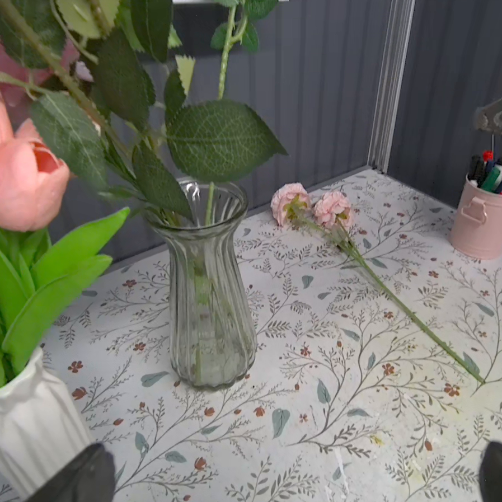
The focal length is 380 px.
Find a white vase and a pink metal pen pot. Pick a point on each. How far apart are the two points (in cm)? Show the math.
White vase: pixel (29, 428), depth: about 24.9 cm
Pink metal pen pot: pixel (484, 216), depth: about 60.8 cm
Difference across the image: about 51.1 cm
Depth difference = 60.8 - 24.9 = 35.9 cm
Straight-line distance = sqrt(difference across the image^2 + depth difference^2) = sqrt(51.1^2 + 35.9^2) = 62.5 cm
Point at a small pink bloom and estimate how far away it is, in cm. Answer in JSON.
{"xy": [290, 197], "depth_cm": 68.9}
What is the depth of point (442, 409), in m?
0.43
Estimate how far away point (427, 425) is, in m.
0.41
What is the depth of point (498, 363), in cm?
48.0
